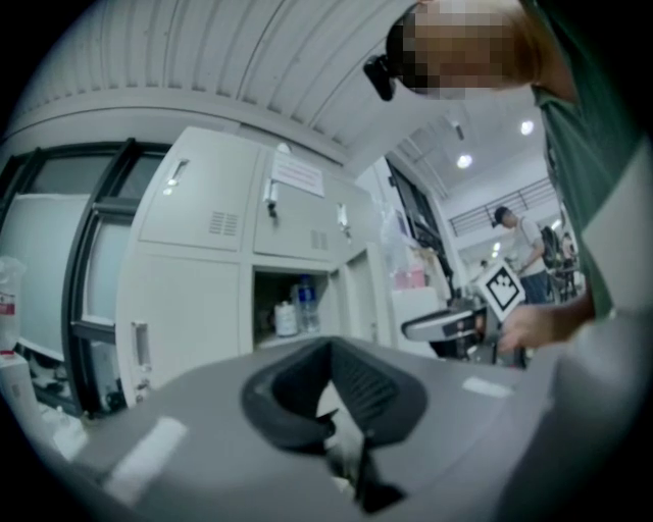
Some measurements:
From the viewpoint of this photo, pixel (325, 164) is 55.4 in away.
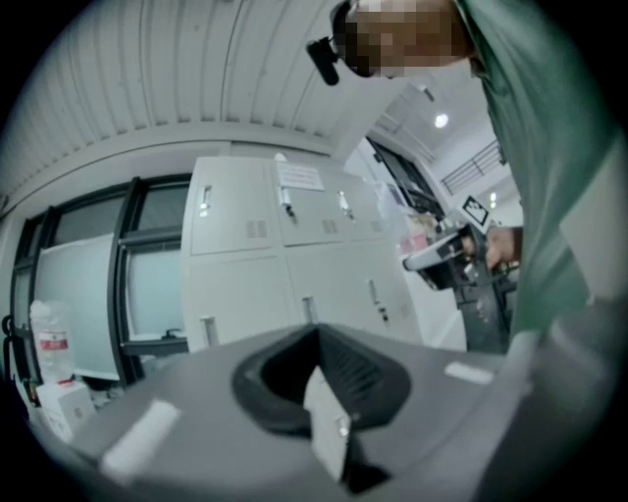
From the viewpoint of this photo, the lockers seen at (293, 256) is 19.1 in away.
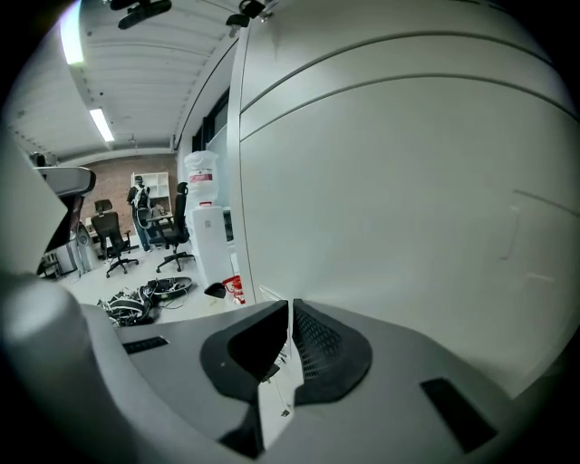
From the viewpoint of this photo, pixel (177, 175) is 116.5 in away.
